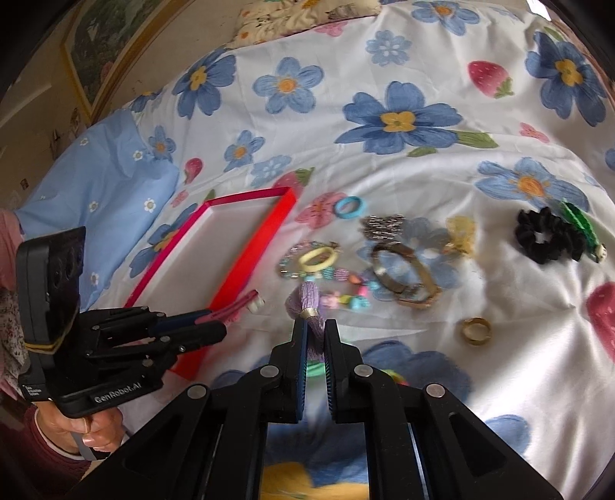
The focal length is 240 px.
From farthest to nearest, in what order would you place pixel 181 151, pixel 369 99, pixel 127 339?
pixel 181 151 > pixel 369 99 > pixel 127 339

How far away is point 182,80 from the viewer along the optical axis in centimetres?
51.1

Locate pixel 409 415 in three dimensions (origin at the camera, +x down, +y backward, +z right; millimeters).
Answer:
(51, -63, 33)

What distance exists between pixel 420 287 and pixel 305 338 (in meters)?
0.125

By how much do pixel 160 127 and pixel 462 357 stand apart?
101.0 cm

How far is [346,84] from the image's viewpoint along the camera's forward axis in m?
0.446

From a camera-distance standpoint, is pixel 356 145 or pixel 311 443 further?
pixel 356 145

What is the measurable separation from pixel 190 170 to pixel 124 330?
0.742 metres

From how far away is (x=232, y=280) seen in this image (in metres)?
0.243

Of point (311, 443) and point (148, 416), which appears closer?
point (311, 443)

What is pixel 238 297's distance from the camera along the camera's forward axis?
25.2 cm

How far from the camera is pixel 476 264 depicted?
6.82 inches

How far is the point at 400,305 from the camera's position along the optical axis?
18.2 cm

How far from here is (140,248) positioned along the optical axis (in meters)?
0.558

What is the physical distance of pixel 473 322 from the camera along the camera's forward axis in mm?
141

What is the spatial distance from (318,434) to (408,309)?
116 millimetres

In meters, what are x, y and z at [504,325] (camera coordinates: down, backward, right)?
(0.045, -0.125, 0.140)

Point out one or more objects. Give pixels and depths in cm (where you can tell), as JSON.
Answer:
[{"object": "yellow ring", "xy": [317, 258]}, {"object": "lilac bow", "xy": [308, 304], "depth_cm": 13.7}, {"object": "green clip", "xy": [580, 227]}]
